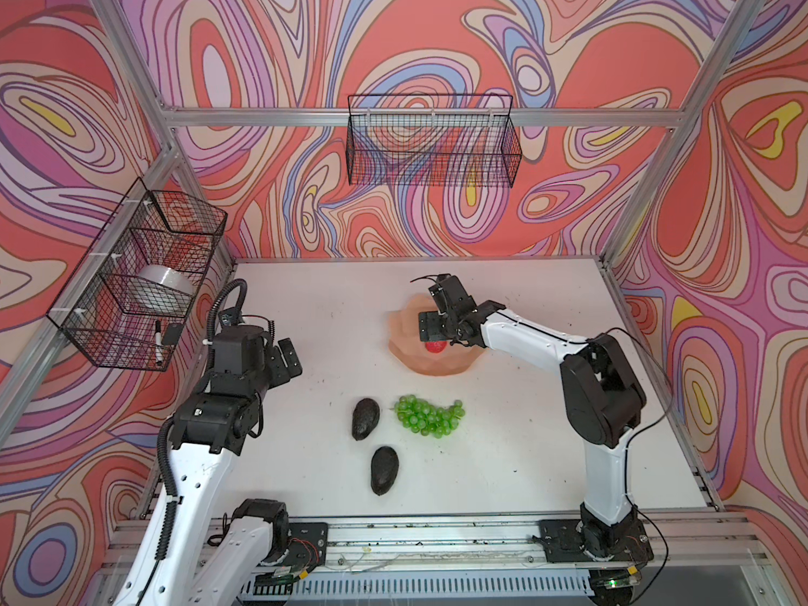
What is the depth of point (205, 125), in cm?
94.5
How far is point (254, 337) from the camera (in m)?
0.542
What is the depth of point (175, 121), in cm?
89.8
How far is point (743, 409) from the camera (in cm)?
77.6
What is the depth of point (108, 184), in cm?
76.9
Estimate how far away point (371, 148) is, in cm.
101.5
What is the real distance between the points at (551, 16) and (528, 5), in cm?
5.3
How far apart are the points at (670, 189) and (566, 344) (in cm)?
71.6
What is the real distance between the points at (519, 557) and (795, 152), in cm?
86.2
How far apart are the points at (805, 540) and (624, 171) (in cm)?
84.4
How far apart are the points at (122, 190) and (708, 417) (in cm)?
131.1
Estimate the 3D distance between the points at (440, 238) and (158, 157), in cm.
76.5
